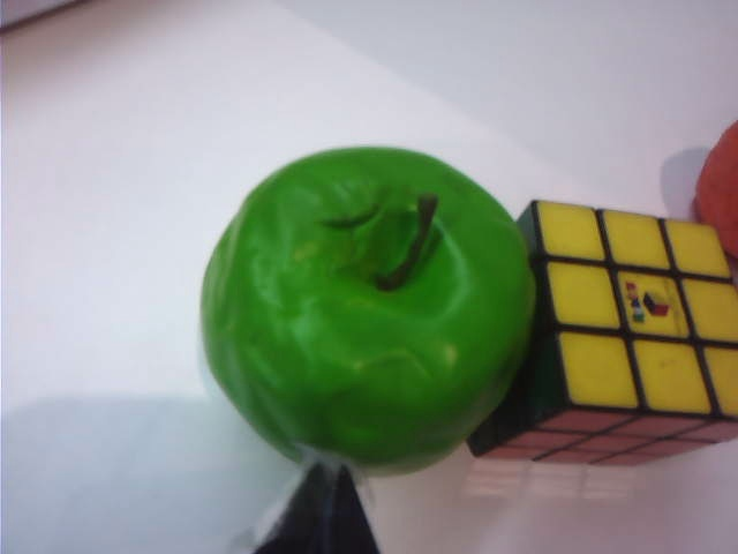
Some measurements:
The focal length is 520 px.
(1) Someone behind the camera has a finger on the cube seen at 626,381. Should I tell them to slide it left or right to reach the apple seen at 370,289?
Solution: left
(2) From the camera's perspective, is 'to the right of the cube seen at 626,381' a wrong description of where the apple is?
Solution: yes
